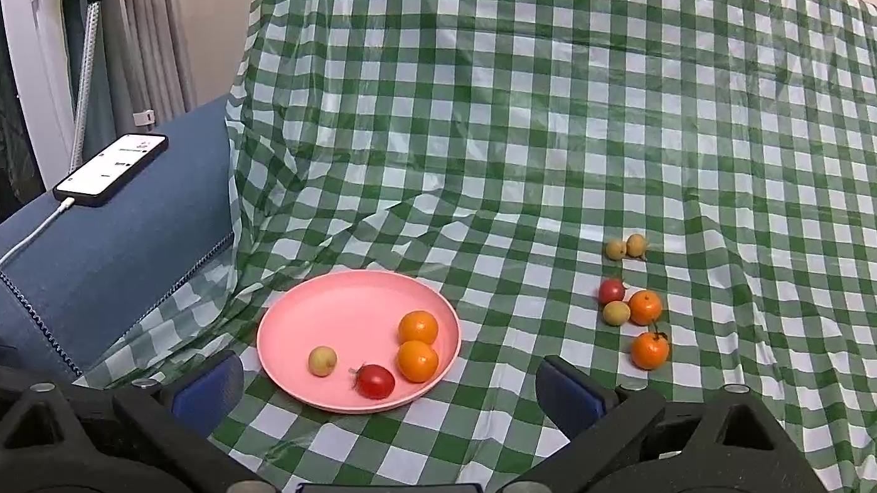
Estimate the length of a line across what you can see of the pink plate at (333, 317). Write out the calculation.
Real size ≈ 19.5 cm
Edges: (256, 342), (461, 342)
Apparent size = 461 - 256 = 205 px
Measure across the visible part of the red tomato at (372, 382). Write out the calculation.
Real size ≈ 3.5 cm
Edges: (354, 382), (395, 382)
Apparent size = 395 - 354 = 41 px
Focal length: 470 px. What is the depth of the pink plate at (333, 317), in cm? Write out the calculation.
Depth = focal length × real size / apparent size = 470 × 19.5 / 205 = 44.7 cm
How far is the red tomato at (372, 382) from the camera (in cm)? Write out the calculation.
Depth = focal length × real size / apparent size = 470 × 3.5 / 41 = 40.1 cm
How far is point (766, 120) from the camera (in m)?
0.54
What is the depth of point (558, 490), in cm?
5.7
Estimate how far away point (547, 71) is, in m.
0.66
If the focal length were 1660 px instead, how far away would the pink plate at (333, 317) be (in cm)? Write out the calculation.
Depth = focal length × real size / apparent size = 1660 × 19.5 / 205 = 157.9 cm
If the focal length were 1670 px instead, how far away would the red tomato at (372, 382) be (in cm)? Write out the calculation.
Depth = focal length × real size / apparent size = 1670 × 3.5 / 41 = 142.6 cm
